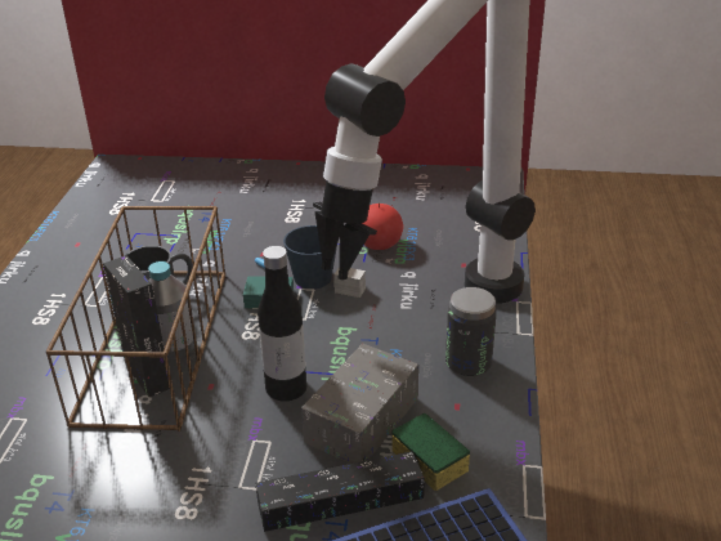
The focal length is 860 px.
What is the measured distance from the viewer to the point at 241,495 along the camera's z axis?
3.502 feet

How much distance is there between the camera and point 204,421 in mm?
1175

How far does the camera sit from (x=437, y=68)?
1675 mm

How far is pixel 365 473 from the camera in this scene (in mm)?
1047

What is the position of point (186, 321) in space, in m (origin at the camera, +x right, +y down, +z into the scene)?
(-0.260, 0.076, 1.268)

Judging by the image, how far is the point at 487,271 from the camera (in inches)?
54.43

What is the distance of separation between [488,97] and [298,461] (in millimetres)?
565

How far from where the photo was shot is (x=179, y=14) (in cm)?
167.2

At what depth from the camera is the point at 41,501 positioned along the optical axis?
1.059m

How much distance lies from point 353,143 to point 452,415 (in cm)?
39.2

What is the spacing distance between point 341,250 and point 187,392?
1.004ft

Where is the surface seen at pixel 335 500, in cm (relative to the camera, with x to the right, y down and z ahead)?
(-3.0, 27.3, 102.2)

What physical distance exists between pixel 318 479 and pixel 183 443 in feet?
0.702

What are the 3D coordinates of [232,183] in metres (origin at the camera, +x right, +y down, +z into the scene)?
(-0.261, -0.177, 1.745)

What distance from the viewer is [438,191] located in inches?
66.91

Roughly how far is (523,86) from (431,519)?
0.597m

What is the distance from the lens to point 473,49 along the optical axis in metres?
1.646

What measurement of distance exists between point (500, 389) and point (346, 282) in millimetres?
318
